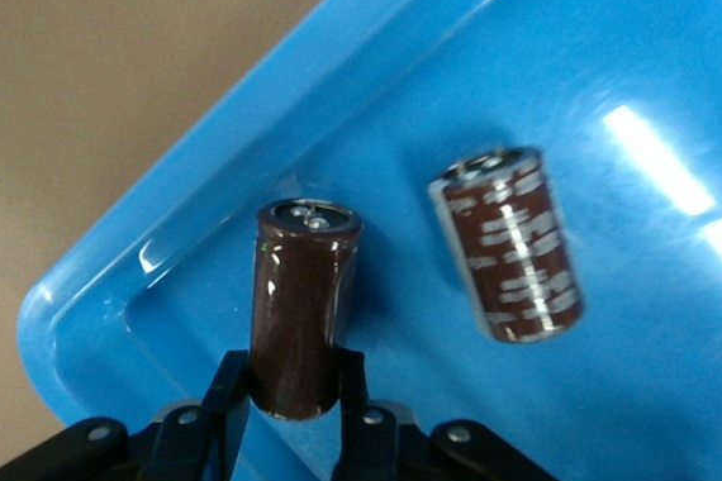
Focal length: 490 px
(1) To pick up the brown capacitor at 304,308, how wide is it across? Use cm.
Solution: Roughly 2.5 centimetres.
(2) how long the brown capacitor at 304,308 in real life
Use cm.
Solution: 6.5 centimetres or so.
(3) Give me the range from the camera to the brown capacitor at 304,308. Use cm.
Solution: Roughly 13.3 centimetres.
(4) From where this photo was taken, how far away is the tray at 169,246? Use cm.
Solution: Approximately 16.2 centimetres.
